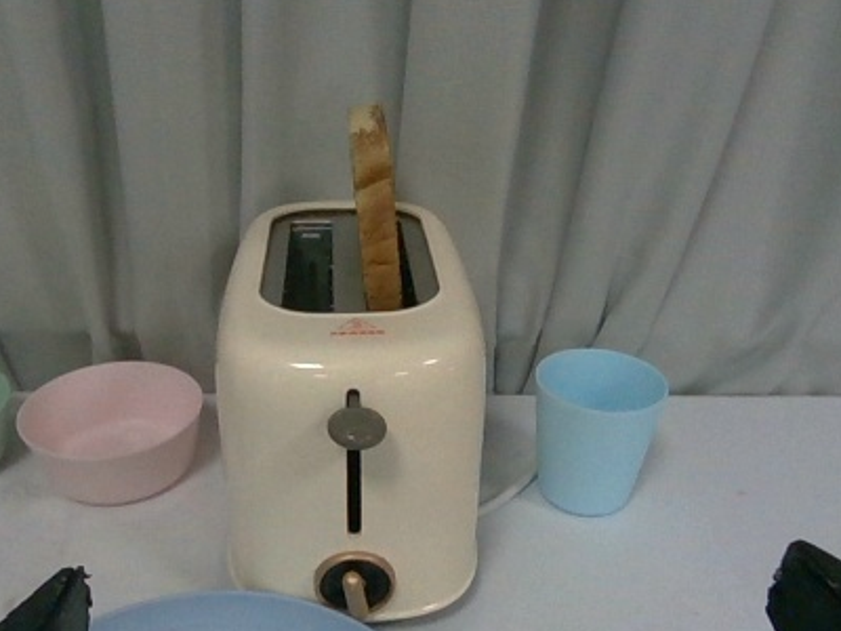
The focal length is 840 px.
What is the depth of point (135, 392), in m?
0.59
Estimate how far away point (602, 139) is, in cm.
49.9
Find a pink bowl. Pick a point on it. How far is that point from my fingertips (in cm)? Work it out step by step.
Where the fingertips would meet: pixel (395, 572), depth ~ 10.0 cm
Pink bowl: pixel (110, 428), depth ~ 59.0 cm
Forward = object depth - fingertip depth = 59.0 - 10.0 = 49.0 cm
Right of the fingertips ~ -16.2 cm
Down from the fingertips ~ 0.8 cm
Straight-line distance = sqrt(forward**2 + right**2 + down**2) = sqrt(49.0**2 + (-16.2)**2 + 0.8**2) = 51.6 cm
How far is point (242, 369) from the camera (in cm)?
37.0
